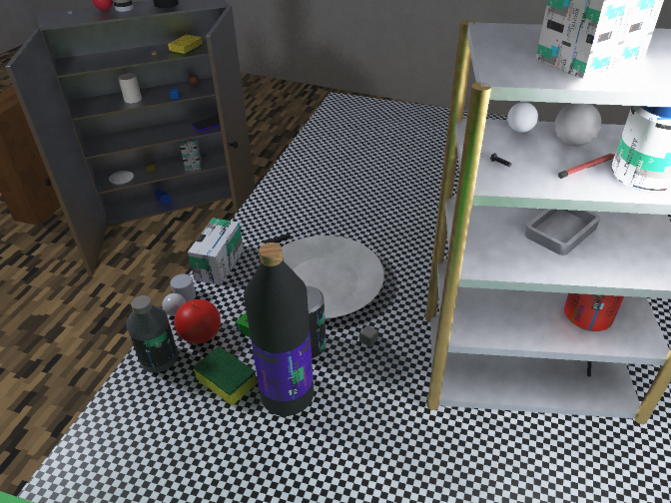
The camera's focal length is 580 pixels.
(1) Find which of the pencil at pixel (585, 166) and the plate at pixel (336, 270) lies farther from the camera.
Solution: Measured from the camera, the farther of the pencil at pixel (585, 166) and the plate at pixel (336, 270) is the plate.
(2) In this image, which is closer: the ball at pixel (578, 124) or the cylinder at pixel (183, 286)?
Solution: For the ball at pixel (578, 124) versus the cylinder at pixel (183, 286), closer to the camera is the ball.
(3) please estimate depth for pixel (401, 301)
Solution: The camera is separated from pixel (401, 301) by 112.0 centimetres.
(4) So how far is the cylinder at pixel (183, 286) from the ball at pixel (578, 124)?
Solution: The vector from the cylinder at pixel (183, 286) to the ball at pixel (578, 124) has a length of 74.5 centimetres.
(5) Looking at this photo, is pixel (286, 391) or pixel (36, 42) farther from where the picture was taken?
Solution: Given pixel (286, 391) and pixel (36, 42), the farther one from the lens is pixel (36, 42).
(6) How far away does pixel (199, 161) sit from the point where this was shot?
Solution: Looking through the camera, pixel (199, 161) is about 250.3 centimetres away.
